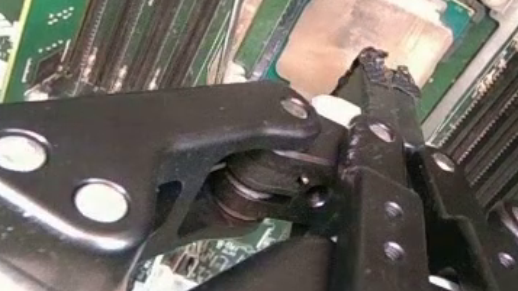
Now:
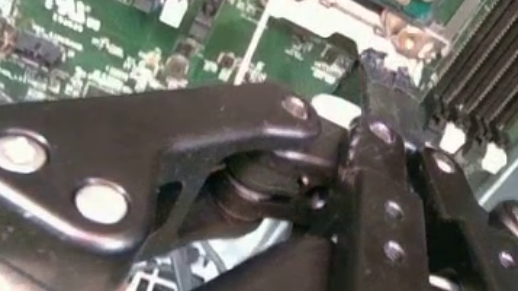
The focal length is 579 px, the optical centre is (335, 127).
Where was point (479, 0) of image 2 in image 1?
[443, 118]
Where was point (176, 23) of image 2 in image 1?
hidden
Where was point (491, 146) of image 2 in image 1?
hidden
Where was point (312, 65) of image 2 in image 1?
hidden
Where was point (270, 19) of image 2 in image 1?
hidden
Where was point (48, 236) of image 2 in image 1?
on the gripper
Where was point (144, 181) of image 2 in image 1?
on the gripper
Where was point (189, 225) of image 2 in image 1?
on the gripper
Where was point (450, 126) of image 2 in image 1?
hidden
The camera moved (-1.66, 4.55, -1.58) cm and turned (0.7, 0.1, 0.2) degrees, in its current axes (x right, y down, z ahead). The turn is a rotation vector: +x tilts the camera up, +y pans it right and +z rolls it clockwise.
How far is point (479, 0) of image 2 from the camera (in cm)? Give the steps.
In image 1: (443, 118)
Lens distortion: small
Corrected for the turn = (443, 118) rotated by (-0.7, -0.1, -0.2) degrees = (442, 125)
Parallax in y = 125 - 0 = 125 px
Pixels from centre = 125 - 127 = -2 px
Depth = (focal length * move down - pixels from centre * move ahead) / parallax = (579 * 4.55 - (-2) * (-1.58)) / 125 = (2634.45 - 3.16) / 125 = 2631.29 / 125 = 21.1 cm
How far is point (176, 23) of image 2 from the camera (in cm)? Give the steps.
In image 1: hidden, so can't triangulate
Estimated depth ≈ 19.7 cm
